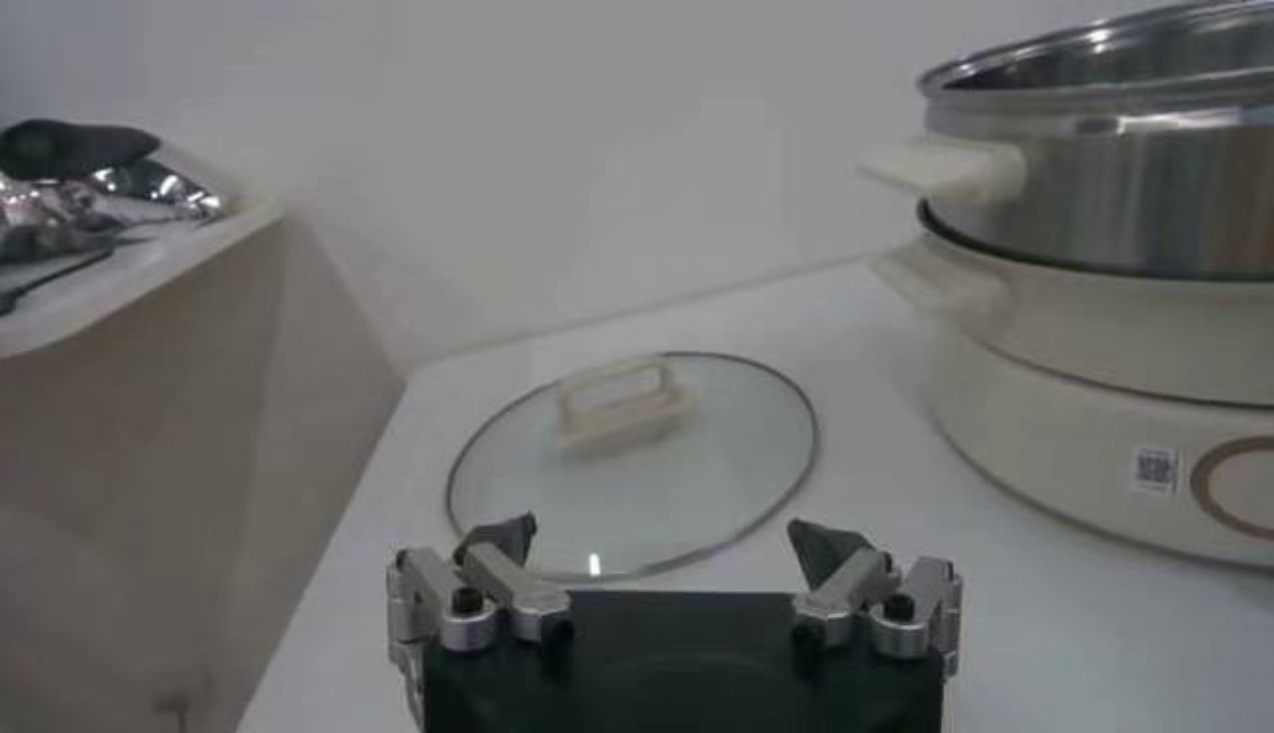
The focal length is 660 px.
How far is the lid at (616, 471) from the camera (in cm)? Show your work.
True size ≈ 27.0 cm
Endpoints: (451, 515), (815, 419)
Size in pixels = √((815 − 451)² + (515 − 419)²) = 376 px
Distance from the camera = focal length × true size / size in pixels = 660 × 27.0 / 376 = 47.4 cm
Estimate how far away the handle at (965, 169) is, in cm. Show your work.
True size ≈ 7.9 cm
Endpoints: (865, 160), (1025, 175)
Size in pixels = √((1025 − 865)² + (175 − 160)²) = 161 px
Distance from the camera = focal length × true size / size in pixels = 660 × 7.9 / 161 = 32.4 cm
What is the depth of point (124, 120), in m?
0.610
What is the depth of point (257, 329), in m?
0.709
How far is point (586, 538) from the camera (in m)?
0.413
